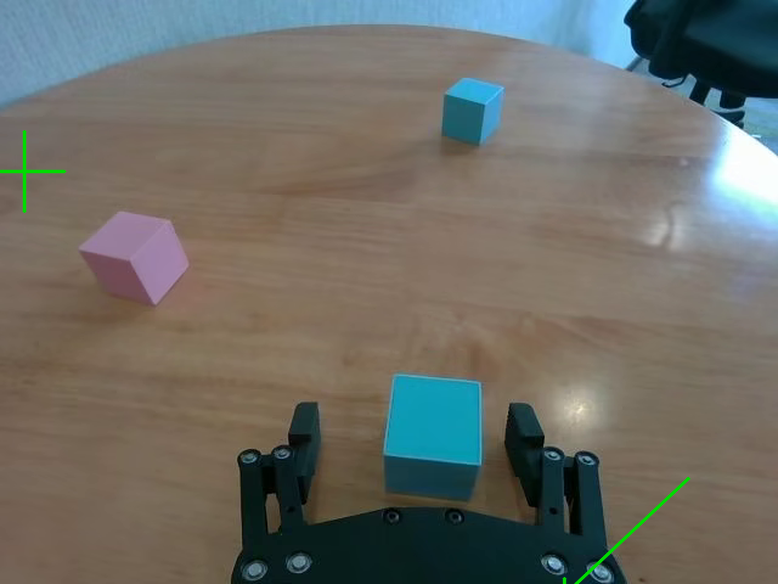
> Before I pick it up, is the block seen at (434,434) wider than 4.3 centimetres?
No.
